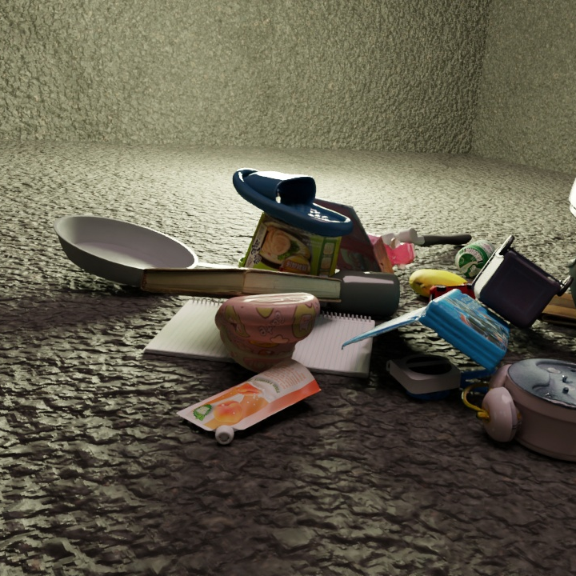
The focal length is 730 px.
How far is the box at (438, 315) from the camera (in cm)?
83.7
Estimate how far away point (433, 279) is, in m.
1.099
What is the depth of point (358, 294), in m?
0.964
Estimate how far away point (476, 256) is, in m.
1.258
